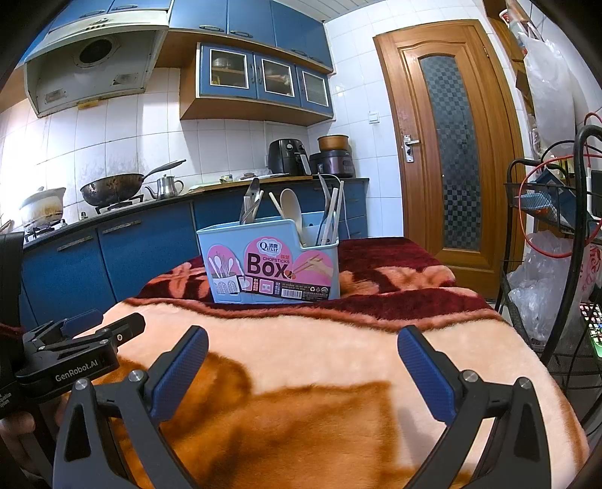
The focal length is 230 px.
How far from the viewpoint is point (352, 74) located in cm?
130.8

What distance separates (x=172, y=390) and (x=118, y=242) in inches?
31.25

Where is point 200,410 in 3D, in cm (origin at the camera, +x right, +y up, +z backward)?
(-7.5, -11.1, -13.4)

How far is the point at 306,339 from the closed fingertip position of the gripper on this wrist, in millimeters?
95

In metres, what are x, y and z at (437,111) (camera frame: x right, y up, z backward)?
(0.823, 0.906, -0.995)

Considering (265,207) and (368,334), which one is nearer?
(368,334)

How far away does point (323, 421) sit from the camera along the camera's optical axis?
122 mm

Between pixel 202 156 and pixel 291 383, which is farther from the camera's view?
pixel 202 156

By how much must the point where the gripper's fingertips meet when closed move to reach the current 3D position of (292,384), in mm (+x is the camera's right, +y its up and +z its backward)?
(-8, -58, -31)

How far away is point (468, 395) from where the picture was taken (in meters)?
0.05

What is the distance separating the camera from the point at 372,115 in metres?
1.35

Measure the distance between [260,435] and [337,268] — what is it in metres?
0.21

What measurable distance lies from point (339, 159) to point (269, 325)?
1458 mm

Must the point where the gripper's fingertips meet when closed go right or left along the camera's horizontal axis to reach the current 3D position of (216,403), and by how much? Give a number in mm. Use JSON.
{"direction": "left", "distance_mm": 65}

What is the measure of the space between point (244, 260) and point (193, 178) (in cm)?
119.9

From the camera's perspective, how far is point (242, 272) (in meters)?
0.29

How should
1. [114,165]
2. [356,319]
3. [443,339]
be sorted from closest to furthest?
[443,339], [356,319], [114,165]

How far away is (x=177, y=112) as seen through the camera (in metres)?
1.04

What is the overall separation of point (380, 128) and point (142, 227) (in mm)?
1535

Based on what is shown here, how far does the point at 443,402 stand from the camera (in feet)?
0.20

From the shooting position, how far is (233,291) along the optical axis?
12.18 inches

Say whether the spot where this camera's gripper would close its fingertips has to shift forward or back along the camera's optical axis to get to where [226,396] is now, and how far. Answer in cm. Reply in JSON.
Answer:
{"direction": "forward", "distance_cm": 2.0}

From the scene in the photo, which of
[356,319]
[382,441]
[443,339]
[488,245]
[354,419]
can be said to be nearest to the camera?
[382,441]

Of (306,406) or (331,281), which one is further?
(331,281)

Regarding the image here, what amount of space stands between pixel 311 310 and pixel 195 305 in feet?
0.57

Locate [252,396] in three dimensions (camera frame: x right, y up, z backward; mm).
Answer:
(-37, -102, -150)

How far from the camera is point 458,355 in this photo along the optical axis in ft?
0.50
